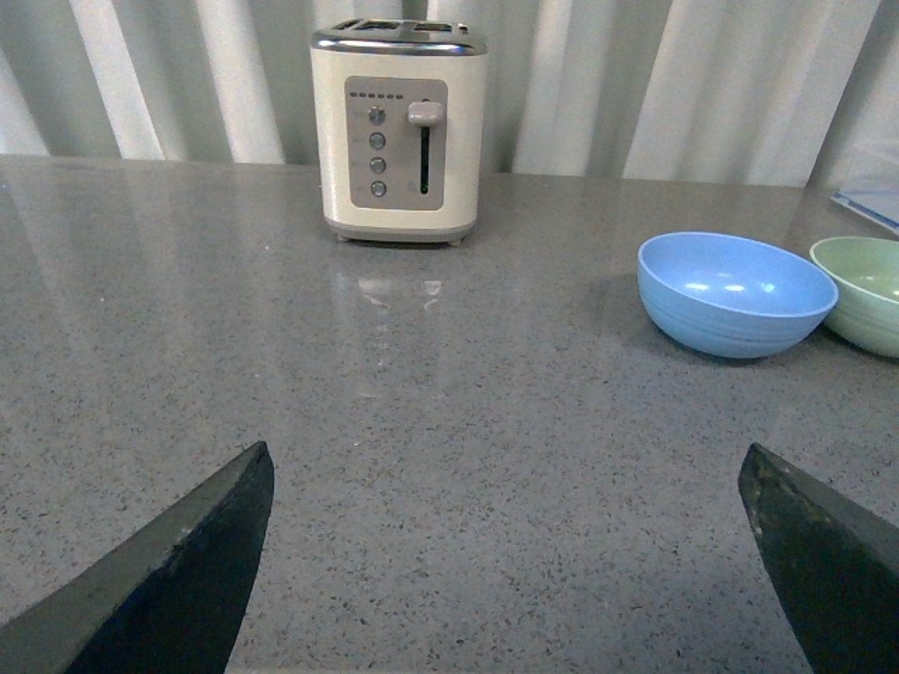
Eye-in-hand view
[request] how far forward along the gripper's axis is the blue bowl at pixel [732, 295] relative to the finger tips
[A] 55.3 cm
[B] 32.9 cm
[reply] [B] 32.9 cm
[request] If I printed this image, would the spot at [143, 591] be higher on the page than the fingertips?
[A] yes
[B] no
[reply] [B] no
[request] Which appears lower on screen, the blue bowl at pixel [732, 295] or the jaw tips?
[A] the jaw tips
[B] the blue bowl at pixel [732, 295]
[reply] [A] the jaw tips
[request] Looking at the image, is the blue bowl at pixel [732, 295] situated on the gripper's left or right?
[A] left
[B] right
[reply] [B] right
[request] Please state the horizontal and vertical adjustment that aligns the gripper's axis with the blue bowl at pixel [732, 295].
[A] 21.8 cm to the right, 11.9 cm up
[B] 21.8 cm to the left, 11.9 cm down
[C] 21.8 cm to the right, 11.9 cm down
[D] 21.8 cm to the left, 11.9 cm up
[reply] [C] 21.8 cm to the right, 11.9 cm down
